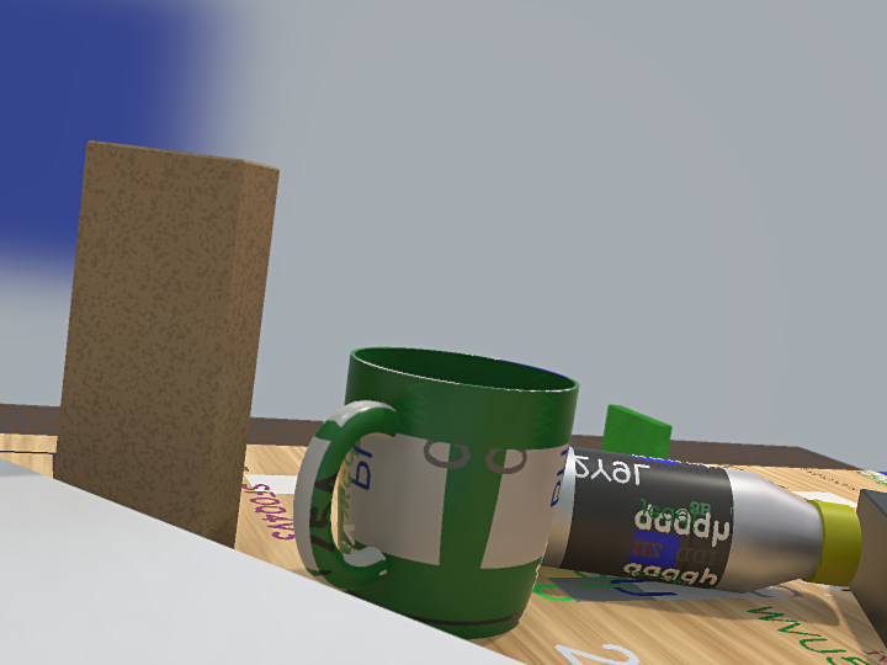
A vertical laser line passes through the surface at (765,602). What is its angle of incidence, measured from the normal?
0°
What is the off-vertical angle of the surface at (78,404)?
0°
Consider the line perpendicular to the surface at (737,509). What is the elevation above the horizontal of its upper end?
34°
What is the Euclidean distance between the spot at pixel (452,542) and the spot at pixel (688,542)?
10.5 centimeters
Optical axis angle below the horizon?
6°
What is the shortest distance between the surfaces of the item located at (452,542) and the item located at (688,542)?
0.8 centimeters
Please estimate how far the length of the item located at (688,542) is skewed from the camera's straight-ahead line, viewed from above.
90°
